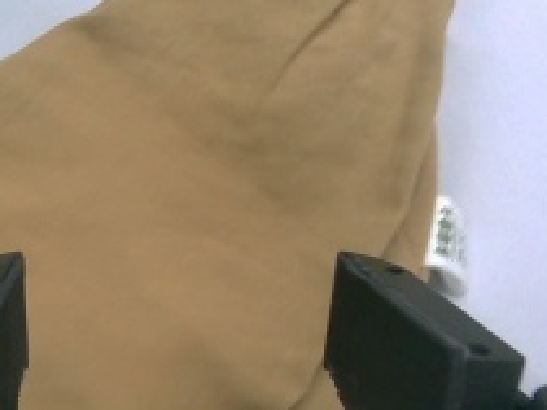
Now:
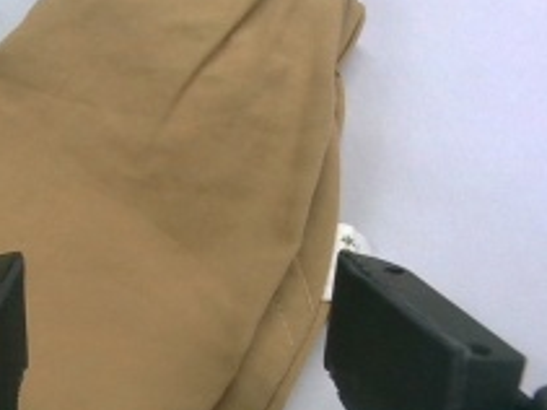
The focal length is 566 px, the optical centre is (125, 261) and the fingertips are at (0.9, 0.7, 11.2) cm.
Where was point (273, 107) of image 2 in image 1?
[381, 79]
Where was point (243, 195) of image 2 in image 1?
[348, 162]
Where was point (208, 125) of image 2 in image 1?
[316, 94]
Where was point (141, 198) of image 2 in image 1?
[244, 161]
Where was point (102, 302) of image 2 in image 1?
[205, 259]
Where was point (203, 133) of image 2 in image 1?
[310, 101]
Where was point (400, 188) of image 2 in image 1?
[491, 166]
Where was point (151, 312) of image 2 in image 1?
[255, 270]
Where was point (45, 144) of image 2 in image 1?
[147, 105]
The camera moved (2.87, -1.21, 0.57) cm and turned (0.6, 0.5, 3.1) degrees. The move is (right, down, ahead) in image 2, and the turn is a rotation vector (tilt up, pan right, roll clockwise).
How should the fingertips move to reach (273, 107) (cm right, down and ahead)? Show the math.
Same point in image 1: (381, 79)
Lens distortion: small
With the camera's turn undone = (381, 79) rotated by (-0.6, -0.5, -3.1) degrees = (364, 73)
Shift in x = 364 - 273 = 91 px
Pixels from centre = 364 - 125 = 239 px
Depth = (focal length × move right - pixels from centre × move ahead) / shift = (566 × 2.87 - 239 × 0.57) / 91 = (1624.42 - 136.23) / 91 = 1488.19 / 91 = 16.4 cm
Right of the camera = (x - centre x) × depth / focal length = (273 - 125) × 16.4 / 566 = 4.3 cm
Down from the camera = (y - centre y) × depth / focal length = (107 - 261) × 16.4 / 566 = -4.5 cm
Offset = (right, down, depth) - fingertips = (4.3, -4.5, 16.4) - (0.9, 0.7, 11.2) = (3.4, -5.2, 5.2) cm
Between the fingers? no
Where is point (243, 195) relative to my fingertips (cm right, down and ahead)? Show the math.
Same point in image 1: (348, 162)
Lens distortion: small
With the camera's turn undone = (348, 162) rotated by (-0.6, -0.5, -3.1) degrees = (336, 157)
Shift in x = 336 - 243 = 93 px
Pixels from centre = 336 - 125 = 211 px
Depth = (focal length × move right - pixels from centre × move ahead) / shift = (566 × 2.87 - 211 × 0.57) / 93 = (1624.42 - 120.27) / 93 = 1504.15 / 93 = 16.2 cm
Right of the camera = (x - centre x) × depth / focal length = (243 - 125) × 16.2 / 566 = 3.4 cm
Down from the camera = (y - centre y) × depth / focal length = (195 - 261) × 16.2 / 566 = -1.9 cm
Offset = (right, down, depth) - fingertips = (3.4, -1.9, 16.2) - (0.9, 0.7, 11.2) = (2.5, -2.6, 5.0) cm
Between the fingers? no
